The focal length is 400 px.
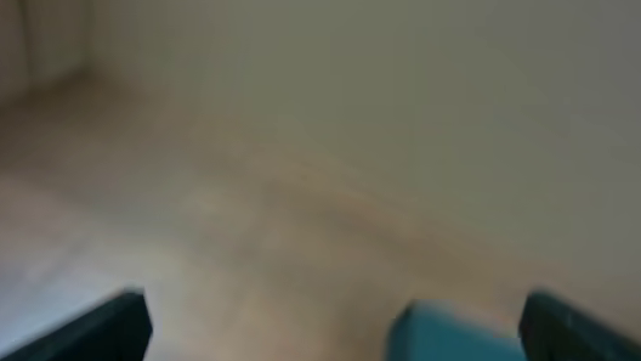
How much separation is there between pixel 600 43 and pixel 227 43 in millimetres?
532

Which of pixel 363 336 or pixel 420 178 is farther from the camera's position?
pixel 420 178

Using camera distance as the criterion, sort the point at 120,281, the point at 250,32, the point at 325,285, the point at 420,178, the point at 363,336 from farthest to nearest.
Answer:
the point at 420,178, the point at 250,32, the point at 325,285, the point at 363,336, the point at 120,281

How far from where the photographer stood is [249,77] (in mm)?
658

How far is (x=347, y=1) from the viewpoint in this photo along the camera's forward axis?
1.783 feet

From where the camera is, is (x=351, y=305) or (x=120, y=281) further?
(x=351, y=305)

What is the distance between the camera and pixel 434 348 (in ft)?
1.470

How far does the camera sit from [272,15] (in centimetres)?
58.6

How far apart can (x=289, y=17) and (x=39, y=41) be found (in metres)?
0.401

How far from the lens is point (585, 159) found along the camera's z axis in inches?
22.44

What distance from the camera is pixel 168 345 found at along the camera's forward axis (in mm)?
440

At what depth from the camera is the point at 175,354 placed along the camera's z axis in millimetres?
436

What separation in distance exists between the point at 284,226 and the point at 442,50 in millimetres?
349

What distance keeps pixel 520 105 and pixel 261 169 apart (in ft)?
1.398

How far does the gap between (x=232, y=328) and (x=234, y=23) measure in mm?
441

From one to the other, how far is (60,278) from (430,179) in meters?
0.536

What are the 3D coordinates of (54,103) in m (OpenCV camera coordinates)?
(-0.428, -0.123, 0.644)

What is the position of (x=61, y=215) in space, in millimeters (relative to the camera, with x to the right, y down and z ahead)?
(-326, 44, 509)

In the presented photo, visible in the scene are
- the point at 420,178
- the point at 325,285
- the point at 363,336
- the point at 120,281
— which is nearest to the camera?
the point at 120,281

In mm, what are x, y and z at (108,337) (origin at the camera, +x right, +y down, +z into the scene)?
(-42, 31, 81)

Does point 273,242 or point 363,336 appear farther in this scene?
point 273,242

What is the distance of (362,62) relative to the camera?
1.925 ft

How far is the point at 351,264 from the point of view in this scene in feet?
1.998
